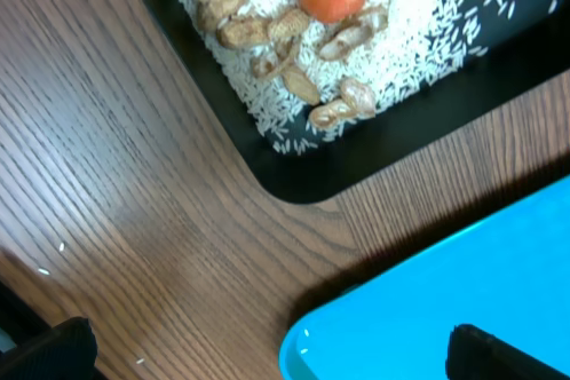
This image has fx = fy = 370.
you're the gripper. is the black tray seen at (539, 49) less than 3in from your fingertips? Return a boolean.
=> False
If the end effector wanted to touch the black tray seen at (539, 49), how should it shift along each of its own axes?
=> Right 4.9in, up 2.5in, forward 4.5in
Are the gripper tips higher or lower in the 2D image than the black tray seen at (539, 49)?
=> Lower
